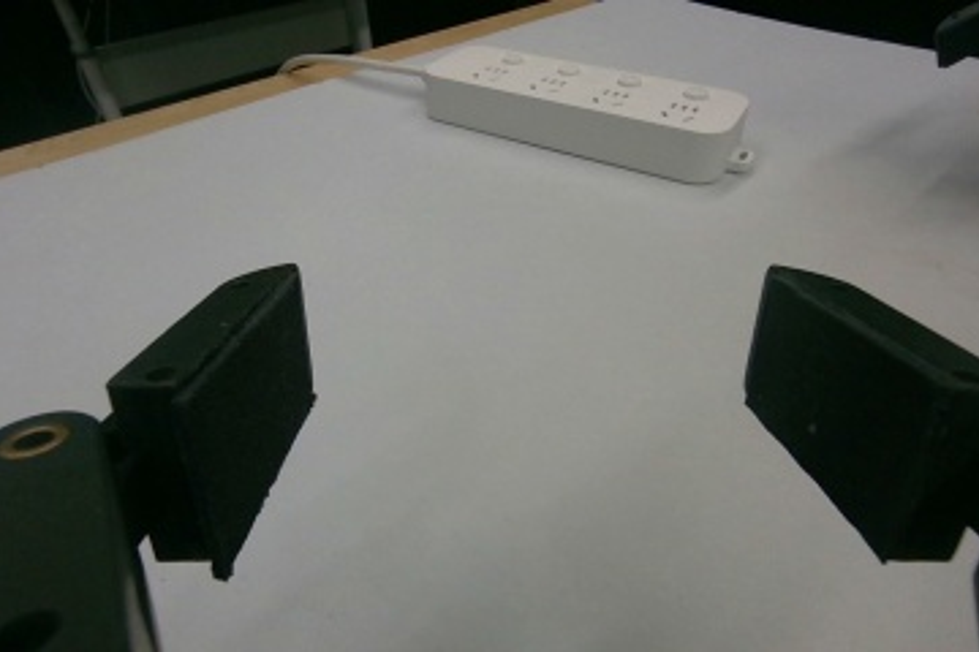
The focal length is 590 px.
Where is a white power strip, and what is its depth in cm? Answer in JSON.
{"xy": [645, 123], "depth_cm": 32.9}
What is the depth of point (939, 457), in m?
0.071
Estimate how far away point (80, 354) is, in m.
0.246
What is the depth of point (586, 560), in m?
0.175
